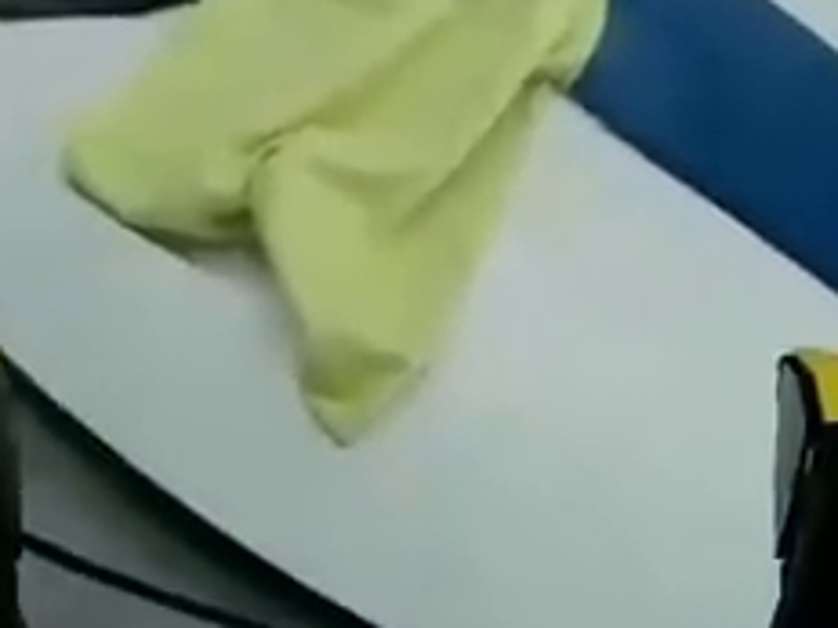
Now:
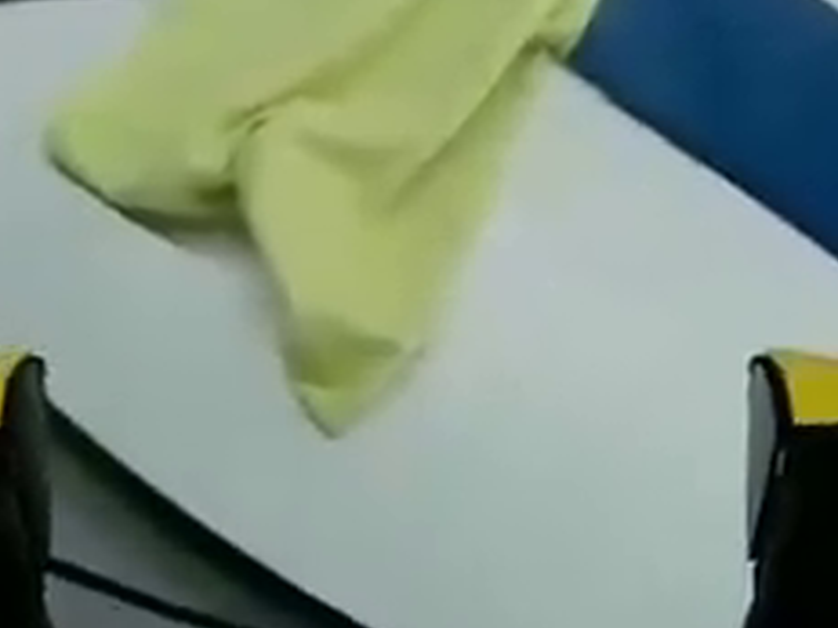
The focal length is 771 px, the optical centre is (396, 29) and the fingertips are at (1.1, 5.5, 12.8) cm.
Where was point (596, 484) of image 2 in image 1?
[598, 497]
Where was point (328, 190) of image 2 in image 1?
[339, 215]
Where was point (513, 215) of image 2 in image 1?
[515, 245]
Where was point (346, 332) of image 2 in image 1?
[357, 348]
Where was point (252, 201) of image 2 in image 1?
[267, 224]
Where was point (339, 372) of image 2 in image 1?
[349, 385]
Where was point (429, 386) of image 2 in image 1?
[436, 402]
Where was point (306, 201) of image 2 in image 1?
[319, 225]
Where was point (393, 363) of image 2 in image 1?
[400, 378]
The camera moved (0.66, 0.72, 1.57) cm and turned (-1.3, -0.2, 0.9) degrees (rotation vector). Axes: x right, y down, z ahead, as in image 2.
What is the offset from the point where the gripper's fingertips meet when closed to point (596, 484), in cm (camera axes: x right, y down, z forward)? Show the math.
Same point in image 1: (598, 497)
Lens distortion: too large to triangulate
Depth ≈ 22.6 cm
Right of the camera ≈ 6.9 cm
Down from the camera ≈ 15.7 cm
Offset = (right, down, depth) − fingertips = (6.9, 15.7, 22.6) − (1.1, 5.5, 12.8) = (5.8, 10.2, 9.8) cm
Would the fingertips close on that exact spot? no
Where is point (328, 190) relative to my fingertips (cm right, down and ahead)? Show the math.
Same point in image 1: (339, 215)
Lens distortion: small
Corrected for the turn = (339, 215) rotated by (1.3, 0.2, -0.9) degrees = (345, 197)
Shift in x = 345 − 328 = 17 px
Pixels from centre = 345 − 396 = -51 px
Depth = (focal length × move right − pixels from centre × move ahead) ÷ shift = (771 × 0.66 − (-51) × 1.57) ÷ 17 = (508.86 − (-80.07)) ÷ 17 = 588.93 ÷ 17 = 34.6 cm
Right of the camera = (x − centre x) × depth ÷ focal length = (328 − 396) × 34.6 ÷ 771 = -3.1 cm
Down from the camera = (y − centre y) × depth ÷ focal length = (190 − 29) × 34.6 ÷ 771 = 7.2 cm
Offset = (right, down, depth) − fingertips = (-3.1, 7.2, 34.6) − (1.1, 5.5, 12.8) = (-4.2, 1.7, 21.8) cm
Would the fingertips close on that exact spot? no
